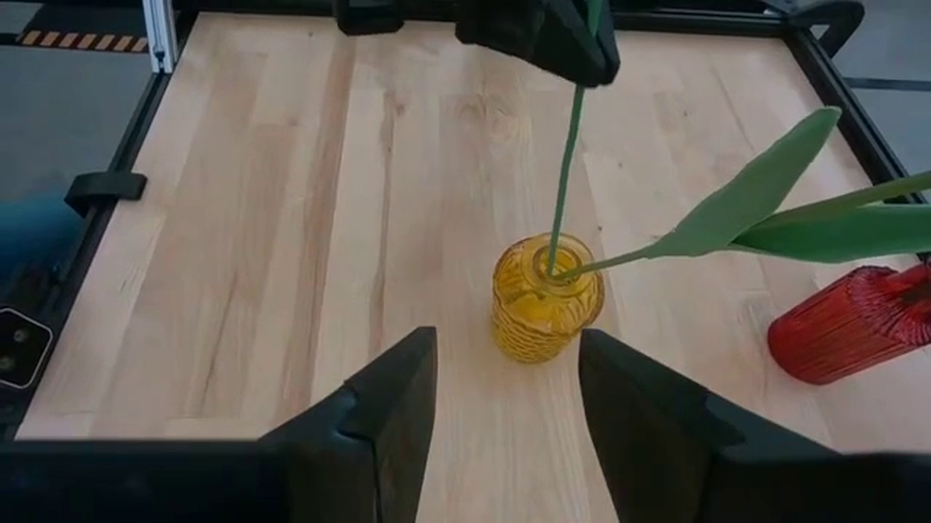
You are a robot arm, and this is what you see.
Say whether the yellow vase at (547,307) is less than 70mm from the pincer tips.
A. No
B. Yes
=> A
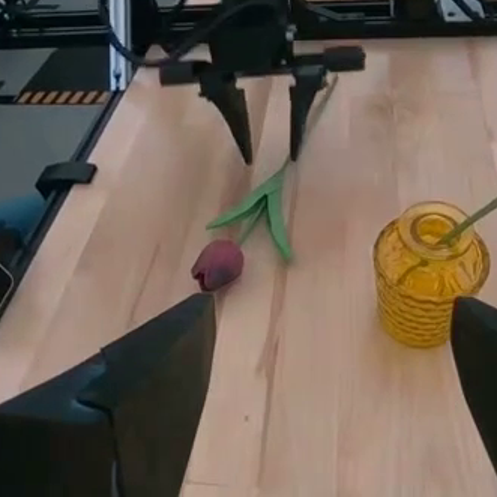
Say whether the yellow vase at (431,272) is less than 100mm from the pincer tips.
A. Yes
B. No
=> B
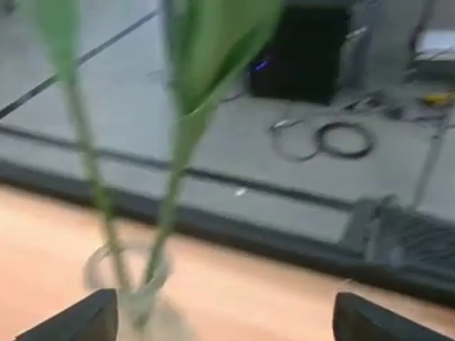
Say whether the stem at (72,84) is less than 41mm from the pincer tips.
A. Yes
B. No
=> B
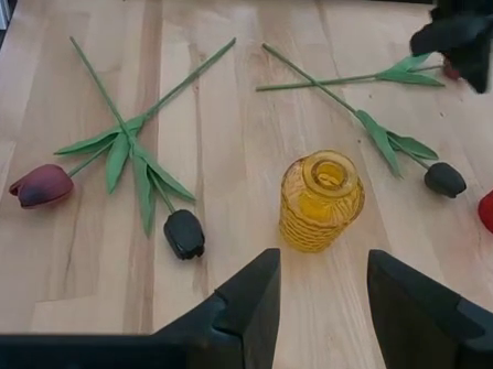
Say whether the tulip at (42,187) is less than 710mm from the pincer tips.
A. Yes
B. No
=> A
